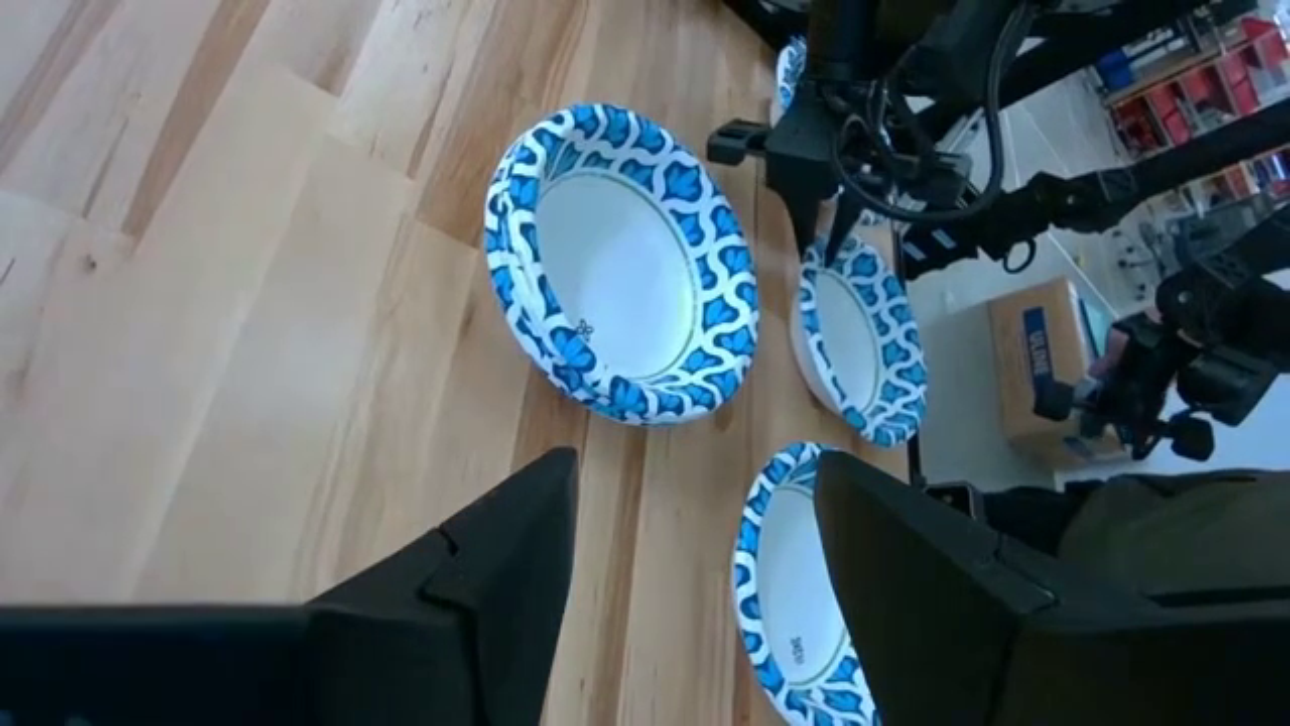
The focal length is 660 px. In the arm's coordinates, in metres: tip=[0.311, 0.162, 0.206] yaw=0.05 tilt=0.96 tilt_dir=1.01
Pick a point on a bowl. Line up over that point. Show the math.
Bowl: at (615, 245)
Going straight down, the gripper lands at: (334, 573)
Offset right in the picture ~ 0.135 m
Offset up in the picture ~ 0.210 m
Picture right, in the arm's axes = (cos(yaw), sin(yaw)) = (cos(0.05), sin(0.05)) = (0.999, 0.050)
Picture up, in the arm's axes = (-sin(yaw), cos(yaw)) = (-0.050, 0.999)
Move = offset right * picture right + offset up * picture up = 0.135 * (0.999, 0.050) + 0.210 * (-0.050, 0.999) = (0.124, 0.217) m
New position = tip + move = (0.311, 0.162) + (0.124, 0.217) = (0.435, 0.379) m
Distance to move = sqrt(0.124**2 + 0.217**2) = 0.250 m
Lined up before the move (within 0.02 m)? 0.250 >= 0.02, so no
